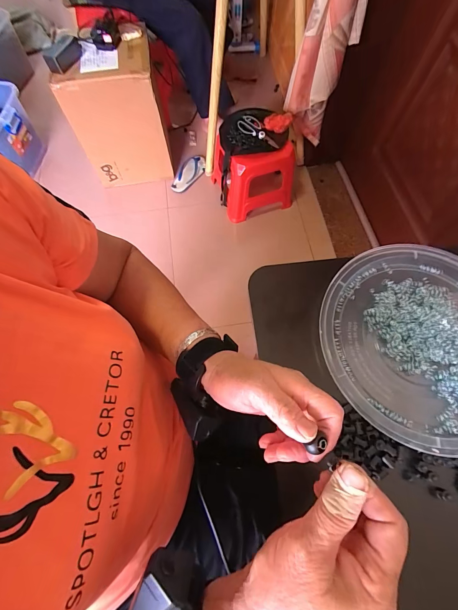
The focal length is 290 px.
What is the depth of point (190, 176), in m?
1.379
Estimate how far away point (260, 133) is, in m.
1.107
